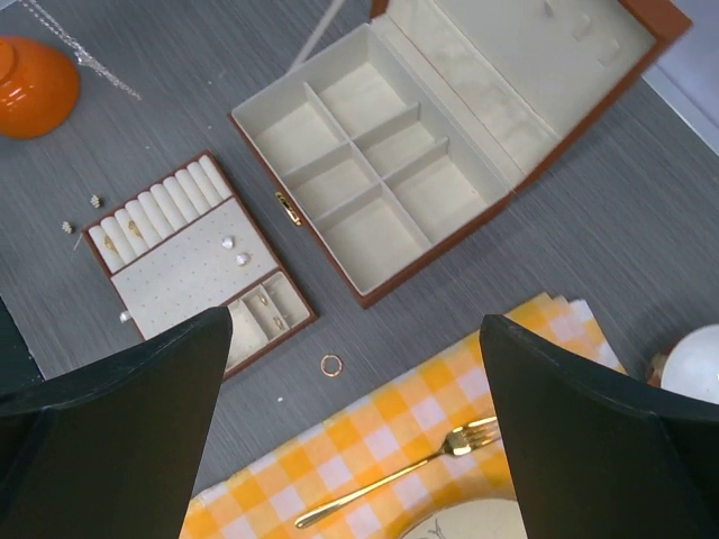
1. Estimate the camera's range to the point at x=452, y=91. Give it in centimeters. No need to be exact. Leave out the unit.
42
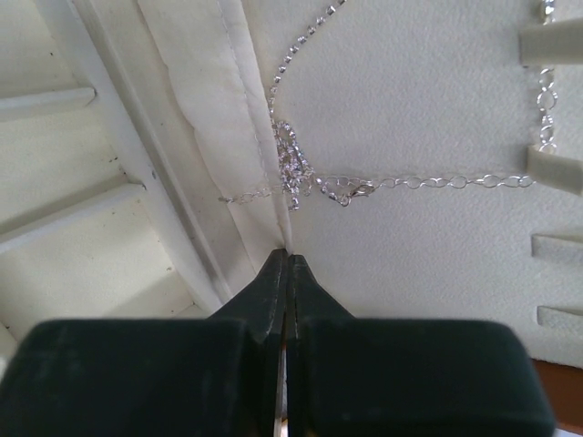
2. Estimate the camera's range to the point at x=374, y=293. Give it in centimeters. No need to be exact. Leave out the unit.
15
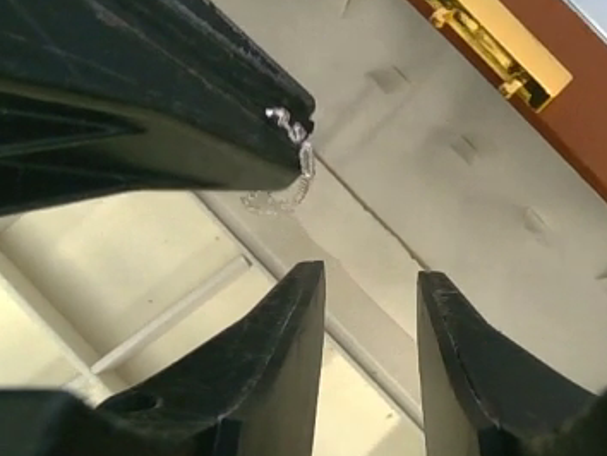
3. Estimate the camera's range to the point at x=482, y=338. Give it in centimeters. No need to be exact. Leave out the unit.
10
